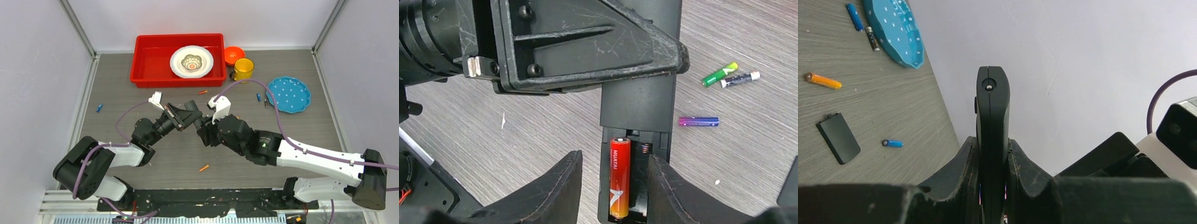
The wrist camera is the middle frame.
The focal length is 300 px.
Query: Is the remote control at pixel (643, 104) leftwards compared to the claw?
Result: No
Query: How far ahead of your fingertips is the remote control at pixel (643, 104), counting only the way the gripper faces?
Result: 22 mm
